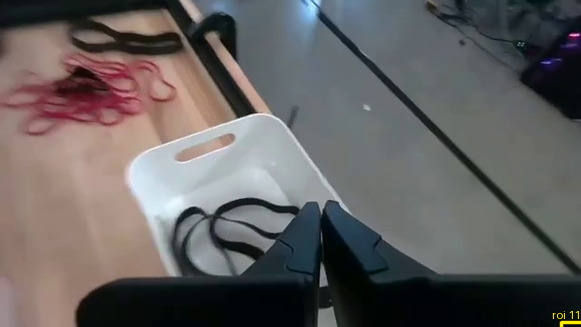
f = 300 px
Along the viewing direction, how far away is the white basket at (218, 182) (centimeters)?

The white basket at (218, 182) is at a depth of 31.6 cm.

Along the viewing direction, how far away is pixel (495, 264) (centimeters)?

The distance from the camera to pixel (495, 264) is 129.4 cm.

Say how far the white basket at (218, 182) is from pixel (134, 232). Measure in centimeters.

The real-world distance between the white basket at (218, 182) and pixel (134, 232) is approximately 9.2 cm.

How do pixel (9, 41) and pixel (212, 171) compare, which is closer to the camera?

Of pixel (9, 41) and pixel (212, 171), the camera is closer to pixel (212, 171).

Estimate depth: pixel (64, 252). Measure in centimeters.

The z-distance from the camera to pixel (64, 252) is 26.0 cm.

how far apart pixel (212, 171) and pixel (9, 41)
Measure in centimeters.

Between pixel (212, 171) and pixel (9, 41), the distance is 35.0 cm.

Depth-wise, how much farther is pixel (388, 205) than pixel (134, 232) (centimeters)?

Pixel (388, 205) is farther from the camera than pixel (134, 232) by 110.3 cm.

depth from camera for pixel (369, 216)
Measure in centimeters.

Looking through the camera, pixel (369, 216) is about 133.6 cm away.

